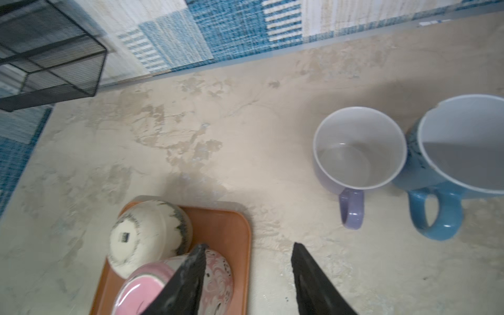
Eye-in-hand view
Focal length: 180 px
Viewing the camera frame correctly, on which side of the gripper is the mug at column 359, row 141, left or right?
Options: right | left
right
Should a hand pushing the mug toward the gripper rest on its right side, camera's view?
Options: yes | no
yes
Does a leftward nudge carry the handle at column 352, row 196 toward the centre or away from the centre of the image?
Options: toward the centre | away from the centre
toward the centre
